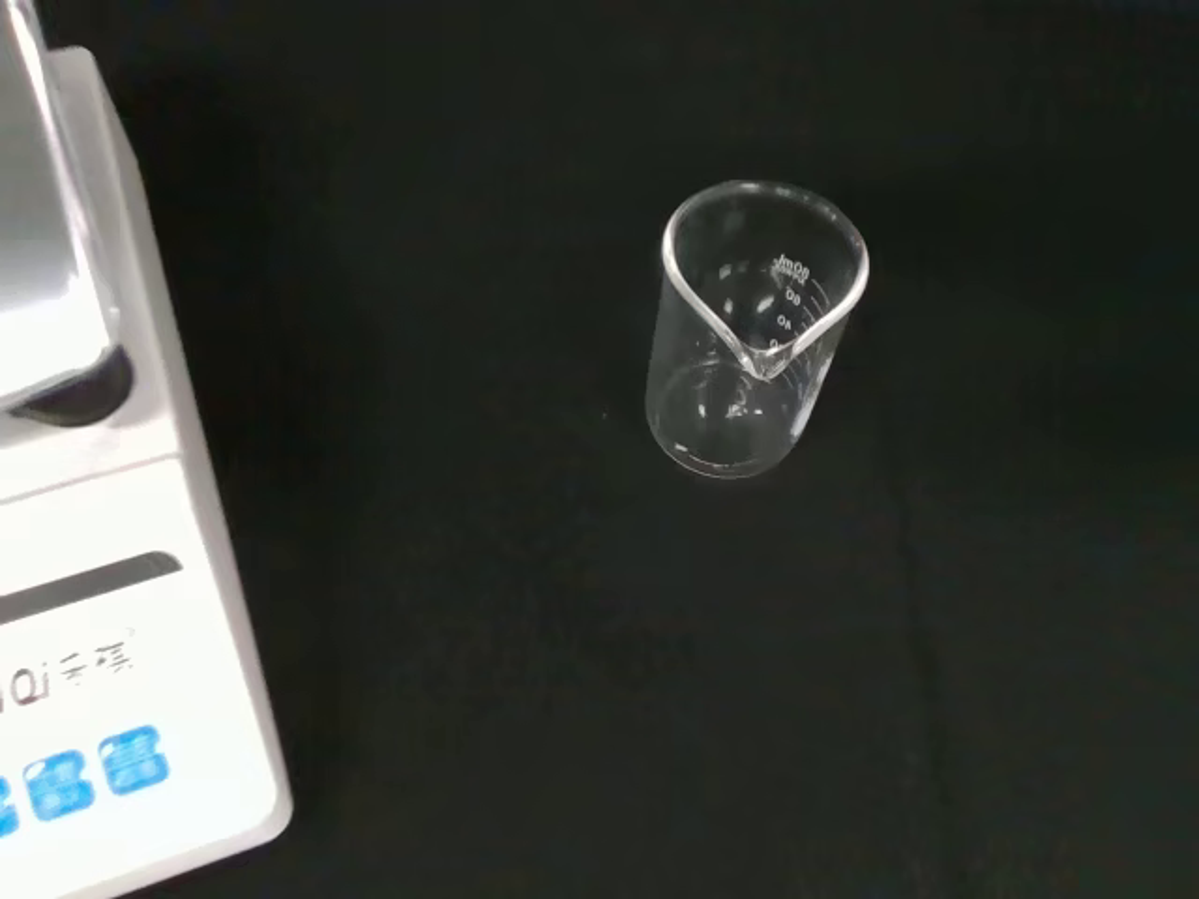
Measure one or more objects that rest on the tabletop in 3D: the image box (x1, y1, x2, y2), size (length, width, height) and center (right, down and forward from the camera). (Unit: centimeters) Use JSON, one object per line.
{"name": "clear glass beaker", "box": [646, 182, 869, 478], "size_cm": [5.5, 5.2, 7.7], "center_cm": [4.0, -3.1, 32.7]}

